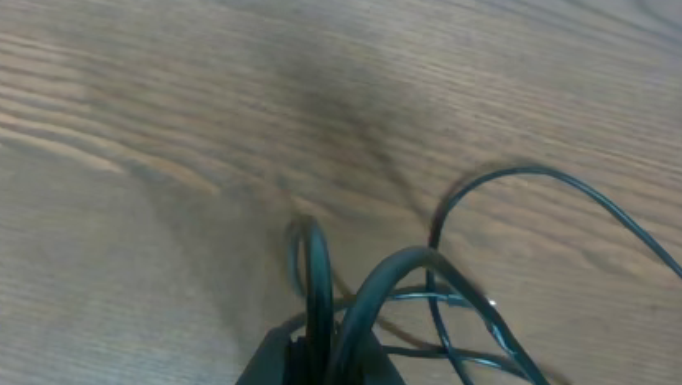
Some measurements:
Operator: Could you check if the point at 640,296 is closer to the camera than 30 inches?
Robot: yes
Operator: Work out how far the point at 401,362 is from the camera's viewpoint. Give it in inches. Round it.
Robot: about 13 inches
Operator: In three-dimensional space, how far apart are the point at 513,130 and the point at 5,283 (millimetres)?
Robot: about 340 millimetres
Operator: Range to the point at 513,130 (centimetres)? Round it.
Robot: about 39 centimetres
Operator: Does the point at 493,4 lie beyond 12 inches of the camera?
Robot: yes
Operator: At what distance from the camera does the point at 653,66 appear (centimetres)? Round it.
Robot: about 43 centimetres
